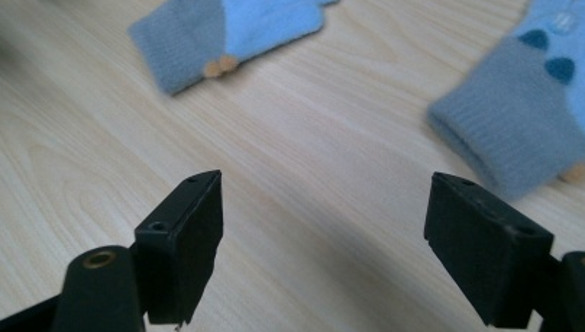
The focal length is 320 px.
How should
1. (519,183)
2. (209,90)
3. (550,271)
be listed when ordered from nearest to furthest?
(550,271) → (519,183) → (209,90)

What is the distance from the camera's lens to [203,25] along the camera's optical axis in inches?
7.32

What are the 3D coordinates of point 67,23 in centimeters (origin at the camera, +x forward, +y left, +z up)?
(22.8, 16.4, 10.4)

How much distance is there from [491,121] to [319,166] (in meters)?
0.081

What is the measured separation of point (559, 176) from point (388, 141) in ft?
0.247

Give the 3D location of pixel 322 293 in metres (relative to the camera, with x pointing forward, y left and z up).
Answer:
(0.138, -0.013, -0.056)

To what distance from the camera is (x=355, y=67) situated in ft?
0.581

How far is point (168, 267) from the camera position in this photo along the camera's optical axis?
0.066m

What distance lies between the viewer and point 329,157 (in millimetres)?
161

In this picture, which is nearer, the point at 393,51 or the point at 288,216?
the point at 288,216

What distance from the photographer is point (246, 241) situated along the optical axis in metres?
0.152

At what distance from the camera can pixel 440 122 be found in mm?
150

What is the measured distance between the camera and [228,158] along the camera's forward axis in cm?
16.9

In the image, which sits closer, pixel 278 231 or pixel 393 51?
pixel 278 231

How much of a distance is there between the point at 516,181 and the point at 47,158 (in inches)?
9.80

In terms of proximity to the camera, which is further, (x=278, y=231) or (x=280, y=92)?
(x=280, y=92)

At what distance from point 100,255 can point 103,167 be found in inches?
5.33

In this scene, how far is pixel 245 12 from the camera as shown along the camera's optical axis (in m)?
0.188

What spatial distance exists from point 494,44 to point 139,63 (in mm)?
212

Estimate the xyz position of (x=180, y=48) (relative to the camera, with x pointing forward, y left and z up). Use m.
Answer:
(0.180, 0.064, 0.067)

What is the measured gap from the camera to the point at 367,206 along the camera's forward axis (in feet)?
0.488

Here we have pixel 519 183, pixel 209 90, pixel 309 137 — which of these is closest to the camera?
pixel 519 183

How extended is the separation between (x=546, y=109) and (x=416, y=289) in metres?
0.101
